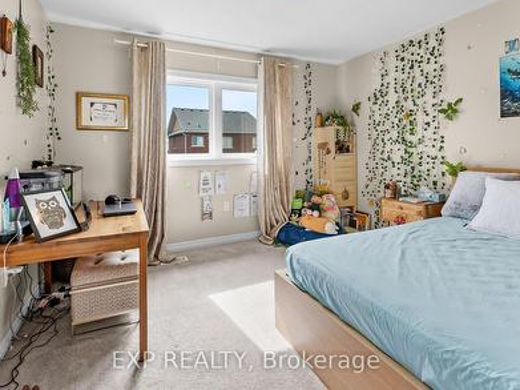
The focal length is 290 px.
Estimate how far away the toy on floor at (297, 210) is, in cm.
404.7
